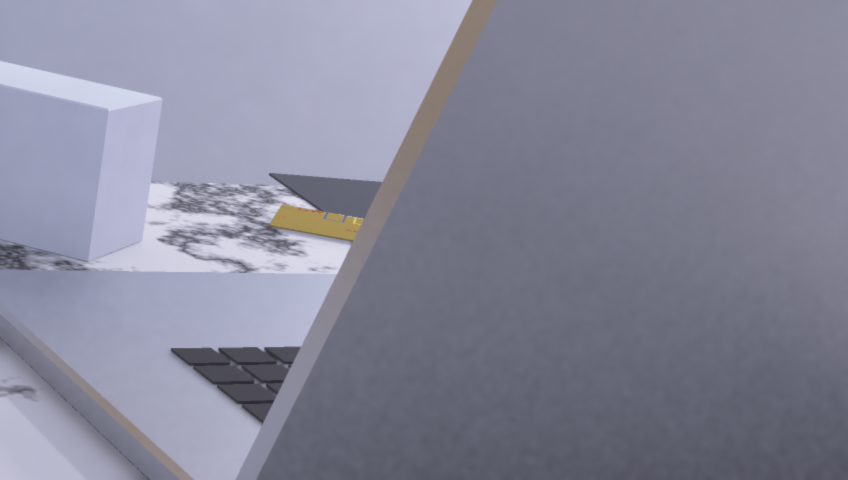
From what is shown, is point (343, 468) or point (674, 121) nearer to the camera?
point (674, 121)

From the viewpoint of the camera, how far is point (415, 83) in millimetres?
1434

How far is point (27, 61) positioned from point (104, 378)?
2.228ft

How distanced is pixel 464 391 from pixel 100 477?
0.409 feet

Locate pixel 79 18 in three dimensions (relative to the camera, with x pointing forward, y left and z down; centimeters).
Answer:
(125.0, 24.0, -15.4)

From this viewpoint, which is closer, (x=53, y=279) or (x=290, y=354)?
(x=290, y=354)

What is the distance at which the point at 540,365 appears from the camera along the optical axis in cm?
50.9

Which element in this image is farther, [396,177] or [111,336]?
[111,336]

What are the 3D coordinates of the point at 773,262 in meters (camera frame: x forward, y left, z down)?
(0.522, -0.102, 0.007)

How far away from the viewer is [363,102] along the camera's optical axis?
1409 millimetres

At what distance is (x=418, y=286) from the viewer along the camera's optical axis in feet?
1.51

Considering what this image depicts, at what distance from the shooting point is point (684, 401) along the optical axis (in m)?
0.56

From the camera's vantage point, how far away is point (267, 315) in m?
0.71

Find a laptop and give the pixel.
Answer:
(522, 275)

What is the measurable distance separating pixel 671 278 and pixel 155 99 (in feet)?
1.23

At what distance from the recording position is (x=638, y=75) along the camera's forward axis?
0.44 meters

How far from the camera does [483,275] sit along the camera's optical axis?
0.47 meters

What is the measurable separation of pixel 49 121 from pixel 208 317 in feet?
0.48
